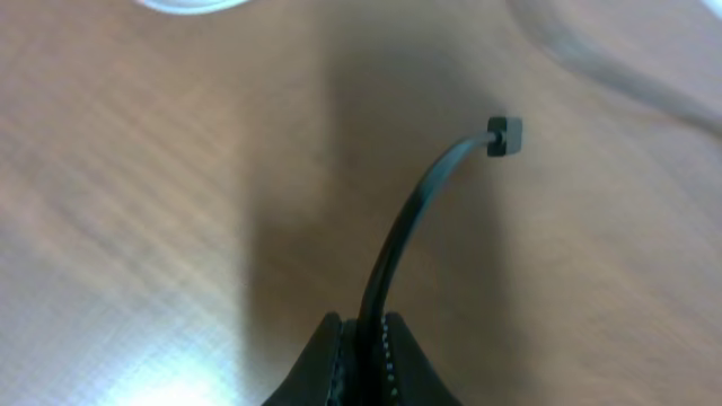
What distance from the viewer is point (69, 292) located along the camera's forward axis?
0.433 ft

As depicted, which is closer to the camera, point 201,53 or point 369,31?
point 201,53

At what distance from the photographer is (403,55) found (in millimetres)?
186

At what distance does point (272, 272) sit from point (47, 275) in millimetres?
79

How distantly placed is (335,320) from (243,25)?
0.145 metres

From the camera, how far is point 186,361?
13.8 centimetres

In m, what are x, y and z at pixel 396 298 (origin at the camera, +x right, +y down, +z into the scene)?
(0.014, 0.042, 0.162)

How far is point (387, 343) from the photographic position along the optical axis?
0.076 m

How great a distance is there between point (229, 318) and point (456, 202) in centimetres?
11.4

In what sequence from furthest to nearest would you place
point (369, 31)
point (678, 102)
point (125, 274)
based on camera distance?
point (678, 102)
point (369, 31)
point (125, 274)

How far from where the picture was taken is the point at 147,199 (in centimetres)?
14.4

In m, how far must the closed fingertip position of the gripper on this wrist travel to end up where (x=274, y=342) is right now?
0.066

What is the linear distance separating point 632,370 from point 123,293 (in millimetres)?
242

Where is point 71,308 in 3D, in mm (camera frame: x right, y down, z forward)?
(-106, 38, 131)

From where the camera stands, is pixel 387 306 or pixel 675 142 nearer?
pixel 387 306

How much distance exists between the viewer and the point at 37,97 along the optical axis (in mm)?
141

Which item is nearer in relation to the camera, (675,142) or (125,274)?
(125,274)

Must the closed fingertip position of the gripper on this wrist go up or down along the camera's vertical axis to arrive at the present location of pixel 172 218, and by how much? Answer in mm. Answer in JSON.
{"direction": "up", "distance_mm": 28}

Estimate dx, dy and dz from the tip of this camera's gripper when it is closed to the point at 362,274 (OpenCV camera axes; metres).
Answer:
(0.000, -0.003, 0.066)

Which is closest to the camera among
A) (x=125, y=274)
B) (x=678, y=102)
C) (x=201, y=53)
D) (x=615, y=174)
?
(x=125, y=274)

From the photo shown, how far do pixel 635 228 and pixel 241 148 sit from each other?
215mm

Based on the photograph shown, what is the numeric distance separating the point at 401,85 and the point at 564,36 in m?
0.115

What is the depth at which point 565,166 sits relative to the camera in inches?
7.90

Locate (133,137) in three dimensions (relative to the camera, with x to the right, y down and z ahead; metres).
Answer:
(-0.093, -0.027, 0.147)

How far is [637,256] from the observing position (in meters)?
0.203

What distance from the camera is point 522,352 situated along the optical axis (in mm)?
174

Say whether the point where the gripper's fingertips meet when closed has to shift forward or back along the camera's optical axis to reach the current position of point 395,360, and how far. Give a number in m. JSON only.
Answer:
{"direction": "back", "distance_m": 0.027}
